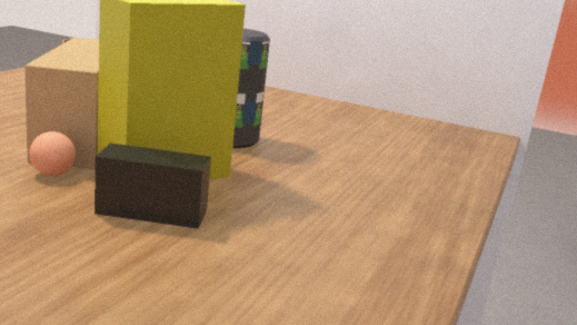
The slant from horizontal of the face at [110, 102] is 90°.
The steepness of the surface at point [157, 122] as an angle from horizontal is 90°.
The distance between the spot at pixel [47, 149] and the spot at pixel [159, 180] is 13cm.
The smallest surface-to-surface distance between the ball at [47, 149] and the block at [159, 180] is 5cm.
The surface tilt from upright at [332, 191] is 90°.
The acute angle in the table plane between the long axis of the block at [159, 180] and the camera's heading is 88°.
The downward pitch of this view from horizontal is 19°.
